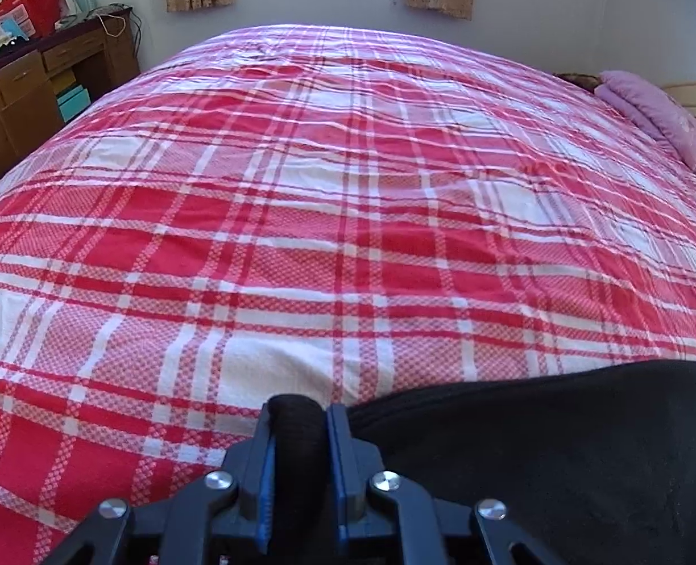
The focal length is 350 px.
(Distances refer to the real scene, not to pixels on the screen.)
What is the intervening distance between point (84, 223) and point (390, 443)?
206mm

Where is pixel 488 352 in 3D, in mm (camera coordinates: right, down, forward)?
(65, 30, 148)

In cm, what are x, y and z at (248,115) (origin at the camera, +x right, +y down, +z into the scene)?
(-8.6, -15.6, 28.4)

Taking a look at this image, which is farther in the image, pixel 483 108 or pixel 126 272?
pixel 483 108

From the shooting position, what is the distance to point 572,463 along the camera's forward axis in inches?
4.38

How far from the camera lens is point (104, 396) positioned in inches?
4.11

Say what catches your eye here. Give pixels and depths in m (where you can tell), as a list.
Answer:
- wooden desk (28,92)
- black pants (568,461): 0.112 m
- red plaid bed (313,211): 0.200 m

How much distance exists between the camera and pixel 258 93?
0.32m

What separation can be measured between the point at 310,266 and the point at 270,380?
0.06 meters

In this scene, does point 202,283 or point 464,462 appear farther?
point 202,283

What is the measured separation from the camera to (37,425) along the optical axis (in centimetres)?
8.7

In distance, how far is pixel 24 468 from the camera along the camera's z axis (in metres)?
0.07

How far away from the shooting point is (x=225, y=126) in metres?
0.26

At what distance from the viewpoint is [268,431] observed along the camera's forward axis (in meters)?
0.09

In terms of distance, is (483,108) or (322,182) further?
(483,108)

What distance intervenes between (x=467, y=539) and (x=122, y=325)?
5.89 inches

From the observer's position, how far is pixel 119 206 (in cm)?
17.9

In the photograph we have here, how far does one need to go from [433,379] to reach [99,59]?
2.17 m
